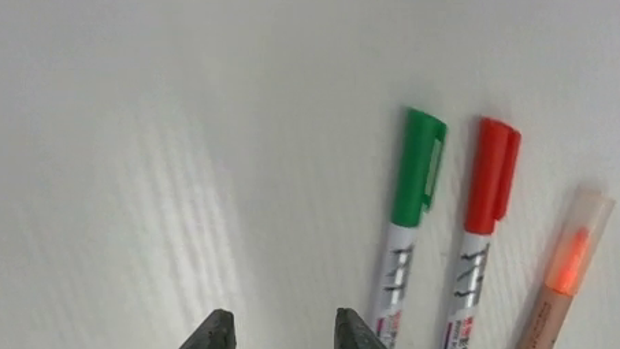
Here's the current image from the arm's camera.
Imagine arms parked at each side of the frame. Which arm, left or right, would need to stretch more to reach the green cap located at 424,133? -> Left
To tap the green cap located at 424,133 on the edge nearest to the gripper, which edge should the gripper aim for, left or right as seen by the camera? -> Left
